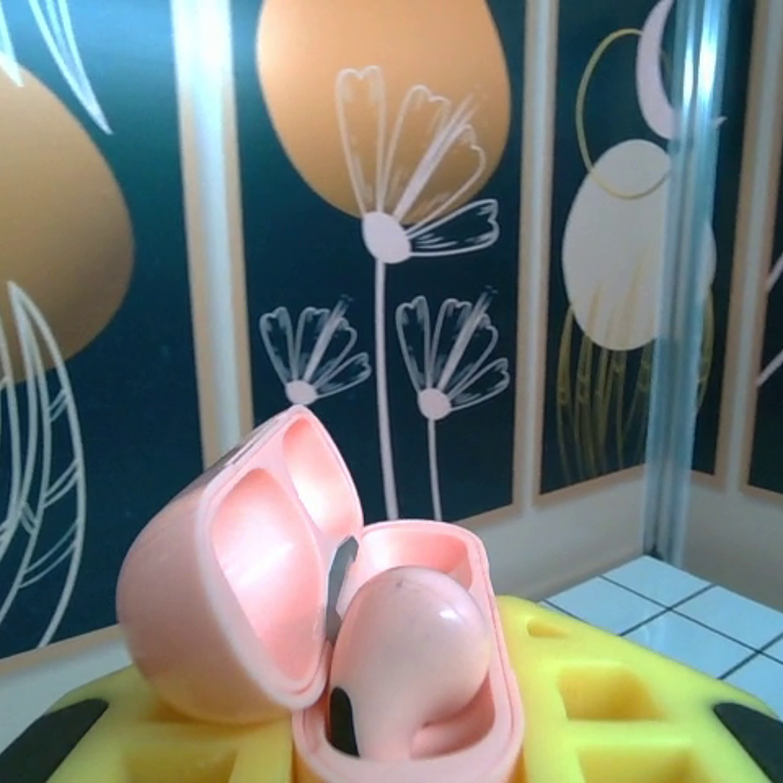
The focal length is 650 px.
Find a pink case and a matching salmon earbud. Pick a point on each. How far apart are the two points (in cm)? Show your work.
Pink case: at (444, 736), depth ≈ 6.2 cm
Matching salmon earbud: at (406, 651), depth ≈ 6.0 cm
Offset in the image plane ≈ 0.9 cm
Depth offset = 6.2 − 6.0 = 0.2 cm
Straight-line distance = √(offset in the image plane² + depth offset²) = √(0.9² + 0.2²) = 0.9 cm
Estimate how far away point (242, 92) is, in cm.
49.2
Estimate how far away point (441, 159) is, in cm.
60.6
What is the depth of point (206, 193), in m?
0.490
